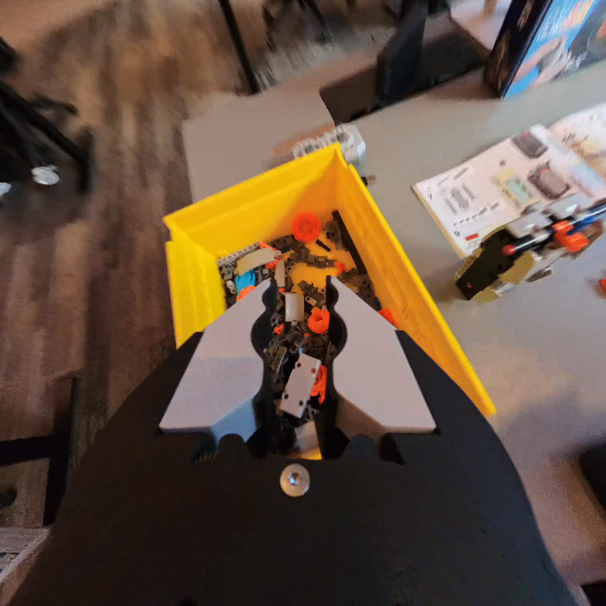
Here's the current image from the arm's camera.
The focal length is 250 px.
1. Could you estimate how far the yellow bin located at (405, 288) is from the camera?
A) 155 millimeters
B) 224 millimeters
B
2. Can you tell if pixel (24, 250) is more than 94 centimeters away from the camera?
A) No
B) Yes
B
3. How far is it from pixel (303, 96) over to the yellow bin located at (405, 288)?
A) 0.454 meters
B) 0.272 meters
A
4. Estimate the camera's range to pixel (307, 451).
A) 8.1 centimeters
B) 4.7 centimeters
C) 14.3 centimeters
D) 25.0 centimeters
D
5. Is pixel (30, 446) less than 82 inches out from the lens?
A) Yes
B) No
A
